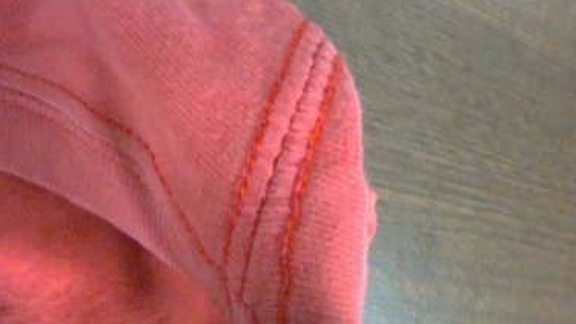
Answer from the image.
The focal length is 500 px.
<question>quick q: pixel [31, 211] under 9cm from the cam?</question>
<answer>No.</answer>
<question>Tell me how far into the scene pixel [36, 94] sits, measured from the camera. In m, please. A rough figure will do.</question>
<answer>0.13</answer>
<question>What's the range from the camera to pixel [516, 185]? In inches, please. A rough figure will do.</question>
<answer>10</answer>
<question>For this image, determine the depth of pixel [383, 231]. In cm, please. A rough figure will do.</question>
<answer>22</answer>
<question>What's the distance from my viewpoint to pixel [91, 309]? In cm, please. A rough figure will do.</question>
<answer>14</answer>
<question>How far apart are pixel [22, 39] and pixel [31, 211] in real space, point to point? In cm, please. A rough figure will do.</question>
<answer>5</answer>
